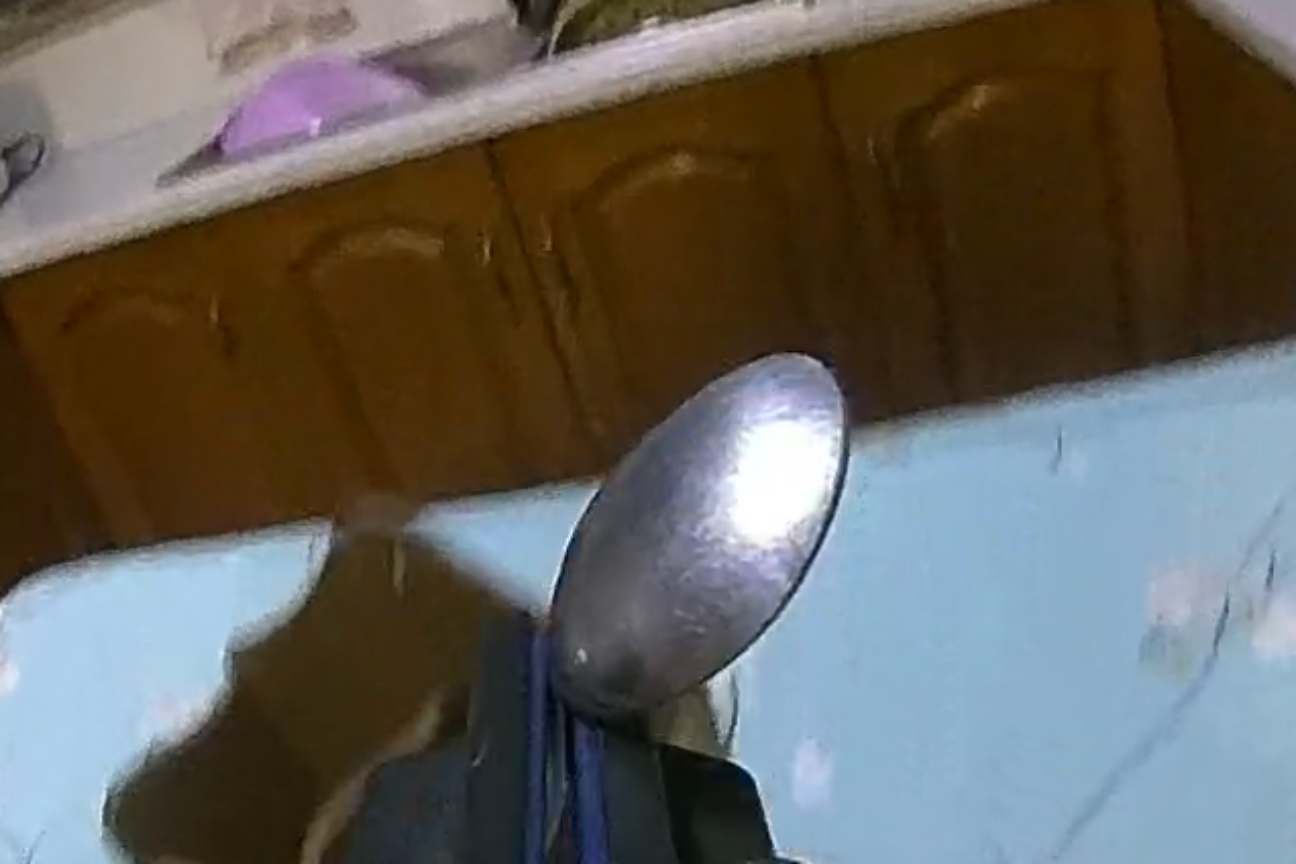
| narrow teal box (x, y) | Not in the image. |
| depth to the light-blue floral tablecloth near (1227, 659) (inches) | 13.8 |
